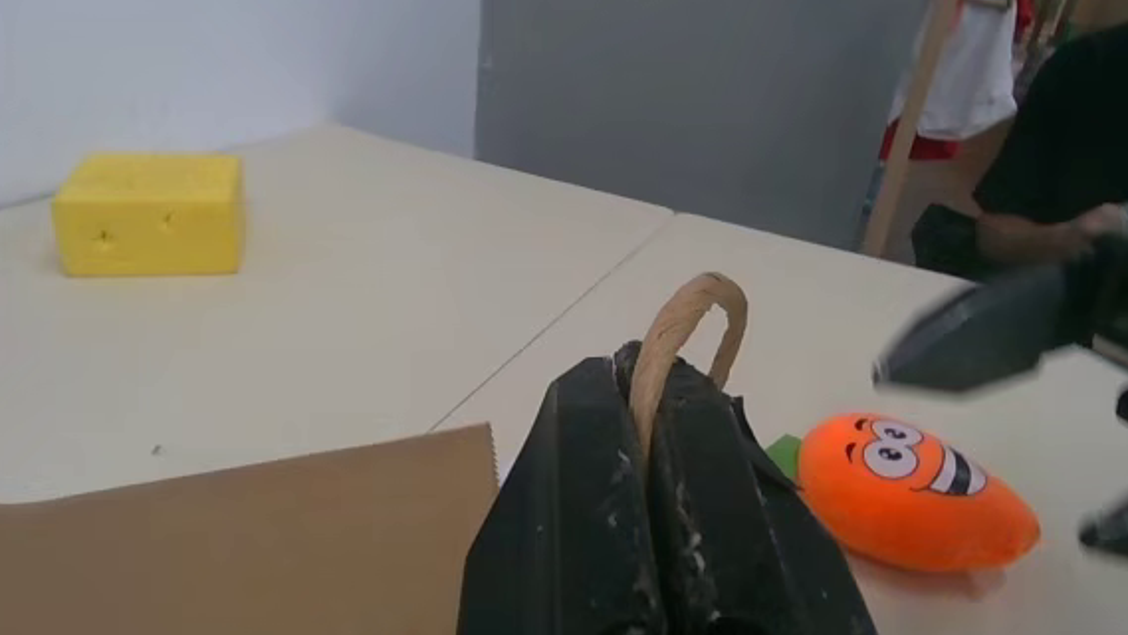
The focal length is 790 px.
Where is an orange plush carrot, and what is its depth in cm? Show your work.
Location: (920, 495)
Endpoints: (872, 560), (949, 447)
Size in pixels = sqrt((949 - 872)**2 + (560 - 447)**2) = 137 px
Physical size ~ 5.6 cm
Distance = focal length * physical size / size in pixels = 790 * 5.6 / 137 = 32.3 cm
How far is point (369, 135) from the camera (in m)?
0.771
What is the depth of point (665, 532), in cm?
6.4
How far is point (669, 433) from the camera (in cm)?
7.2
